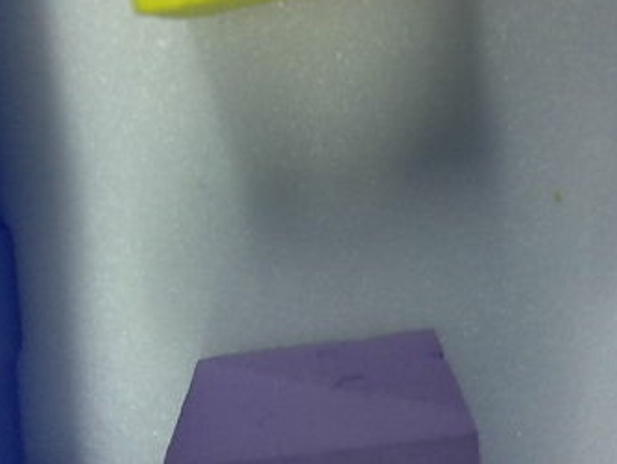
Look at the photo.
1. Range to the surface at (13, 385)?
~0.207 m
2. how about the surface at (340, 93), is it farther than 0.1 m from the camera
yes
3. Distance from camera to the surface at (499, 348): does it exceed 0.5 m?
no
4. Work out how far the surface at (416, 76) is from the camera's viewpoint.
~0.197 m
